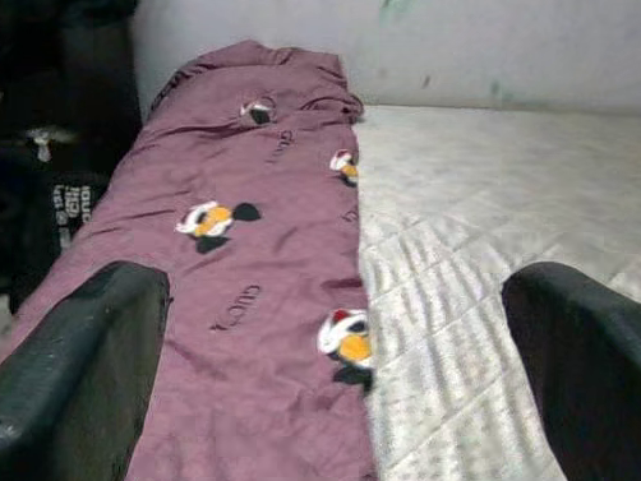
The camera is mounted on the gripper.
- Looking at this photo, what's the depth of the spot at pixel 570,306, in cm?
- 8.2 centimetres.
- Find the distance between the spot at pixel 235,241 and the spot at pixel 407,477. I need it in cm.
- 42.2 centimetres.
- what is distance of the spot at pixel 156,120 to the camera
I need it in cm.
- 112.9 centimetres.
